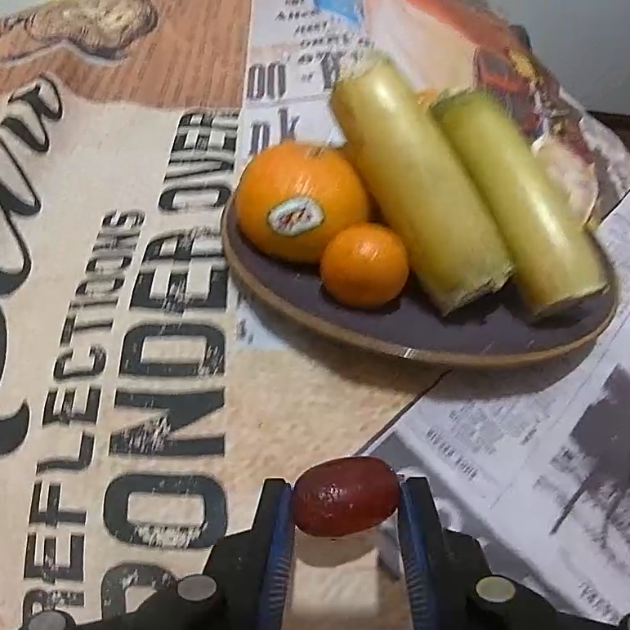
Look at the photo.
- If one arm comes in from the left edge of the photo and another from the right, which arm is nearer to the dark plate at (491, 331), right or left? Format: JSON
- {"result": "right"}
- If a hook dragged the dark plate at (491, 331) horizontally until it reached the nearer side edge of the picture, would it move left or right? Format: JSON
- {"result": "right"}
